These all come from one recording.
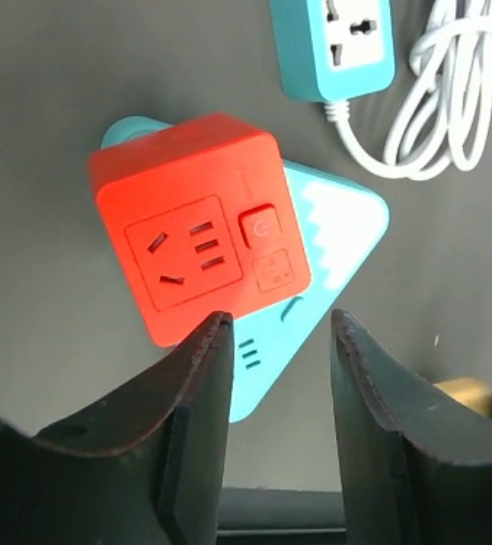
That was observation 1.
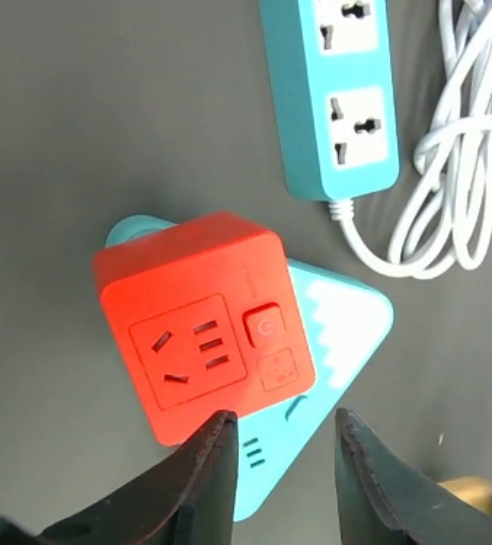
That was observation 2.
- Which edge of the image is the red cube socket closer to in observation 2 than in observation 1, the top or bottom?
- bottom
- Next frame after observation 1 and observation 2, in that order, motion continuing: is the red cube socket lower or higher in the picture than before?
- lower
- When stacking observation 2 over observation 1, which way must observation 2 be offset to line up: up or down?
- up
